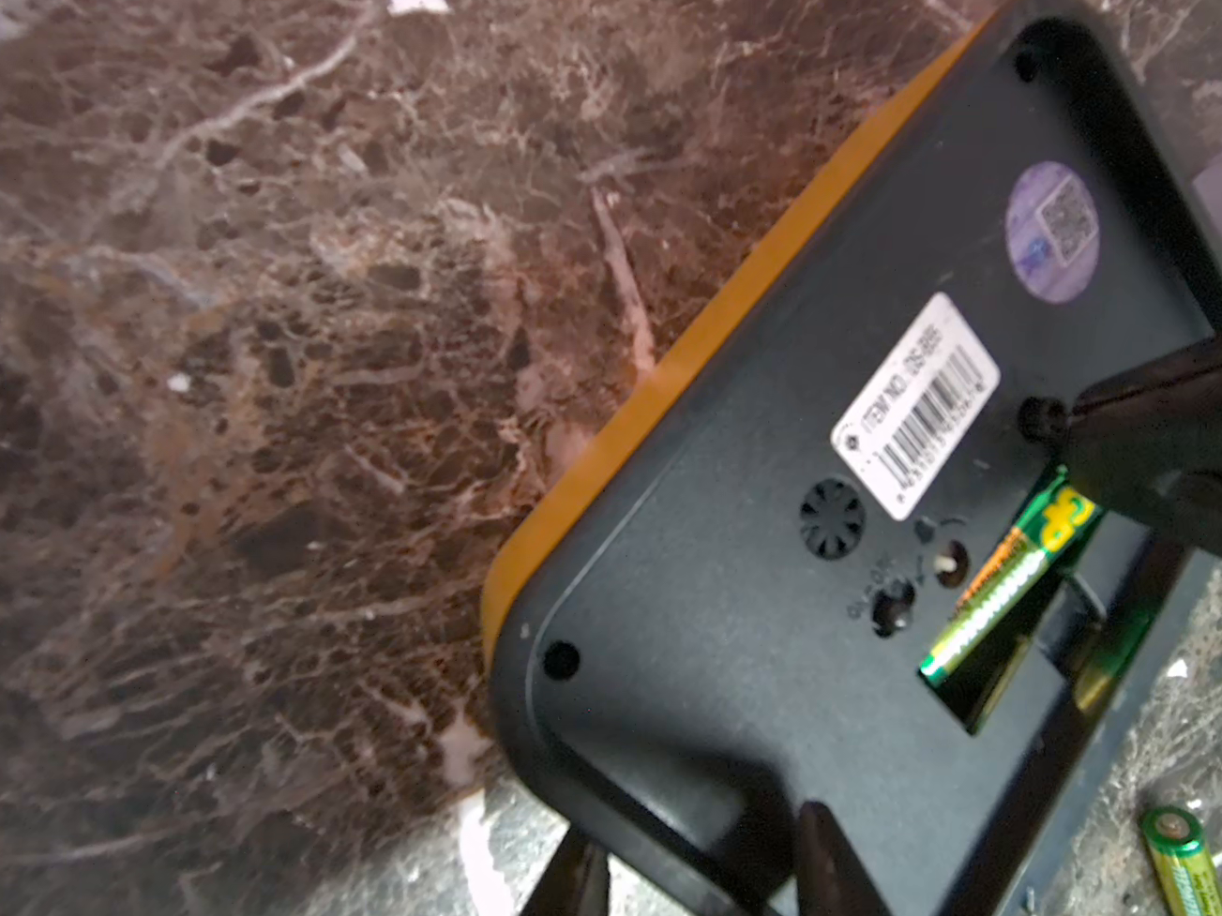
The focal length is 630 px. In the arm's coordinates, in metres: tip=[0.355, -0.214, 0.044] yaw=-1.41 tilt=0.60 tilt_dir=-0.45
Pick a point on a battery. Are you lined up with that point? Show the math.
Battery: pixel (1171, 828)
Going straight down, the gripper lands at: (695, 838)
Gap right in the picture ≈ 0.152 m
Gap up in the picture ≈ -0.040 m
Picture right, in the arm's axes = (cos(yaw), sin(yaw)) = (cos(-1.41), sin(-1.41)) = (0.160, -0.987)
Picture up, in the arm's axes = (-sin(yaw), cos(yaw)) = (0.987, 0.160)
Move = gap right * picture right + gap up * picture up = 0.152 * (0.160, -0.987) + (-0.040) * (0.987, 0.160) = (-0.015, -0.156) m
New position = tip + move = (0.355, -0.214) + (-0.015, -0.156) = (0.340, -0.370) m
Distance to move = sqrt((-0.015)^2 + (-0.156)^2) = 0.157 m
Lined up (within 0.02 m)? 0.157 >= 0.02, so no
